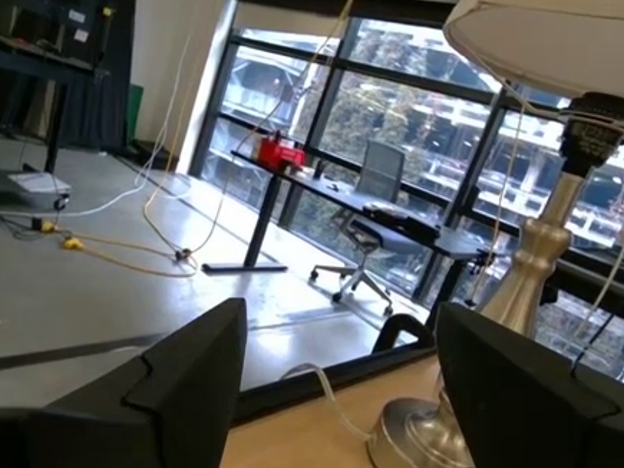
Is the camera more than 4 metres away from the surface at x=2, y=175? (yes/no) No.
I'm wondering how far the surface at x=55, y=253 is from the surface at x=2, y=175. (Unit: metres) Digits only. 0.94
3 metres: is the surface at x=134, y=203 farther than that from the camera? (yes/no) Yes.
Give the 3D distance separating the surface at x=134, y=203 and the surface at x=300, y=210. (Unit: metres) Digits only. 1.45
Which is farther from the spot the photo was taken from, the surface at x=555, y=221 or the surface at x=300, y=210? surface at x=300, y=210
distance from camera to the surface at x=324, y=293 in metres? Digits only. 3.26
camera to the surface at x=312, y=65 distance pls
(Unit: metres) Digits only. 4.27
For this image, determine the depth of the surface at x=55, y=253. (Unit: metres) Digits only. 2.45
